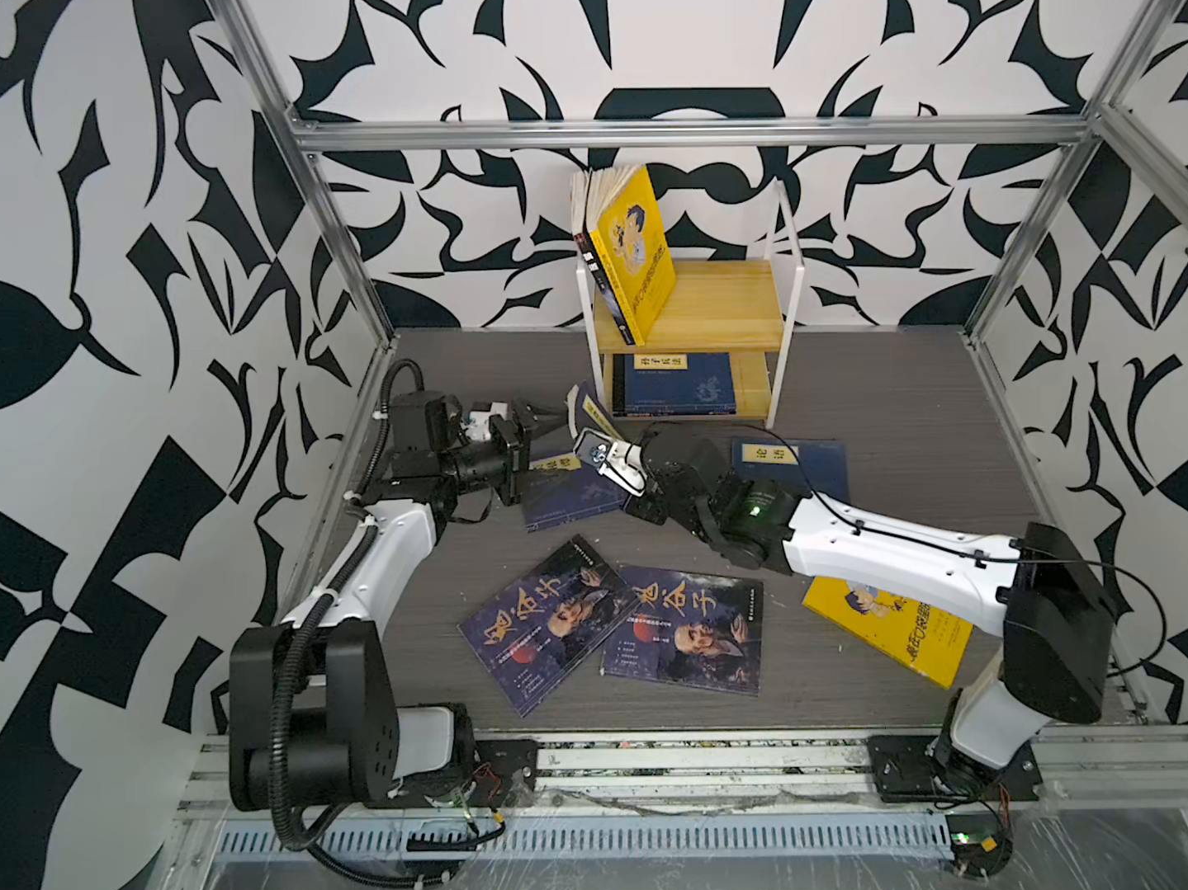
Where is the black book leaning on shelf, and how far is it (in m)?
(585, 240), 0.784 m
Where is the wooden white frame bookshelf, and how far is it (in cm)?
(718, 344), 94.2 cm
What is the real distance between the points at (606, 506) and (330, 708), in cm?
58.6
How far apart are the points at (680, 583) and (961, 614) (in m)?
0.47
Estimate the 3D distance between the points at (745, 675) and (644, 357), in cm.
53.8
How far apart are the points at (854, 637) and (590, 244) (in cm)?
63.8
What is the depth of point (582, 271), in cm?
81.3
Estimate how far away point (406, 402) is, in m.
0.69
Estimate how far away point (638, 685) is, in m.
0.82
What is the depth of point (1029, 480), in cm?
107.6
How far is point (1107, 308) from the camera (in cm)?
93.6
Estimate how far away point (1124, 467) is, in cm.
89.7
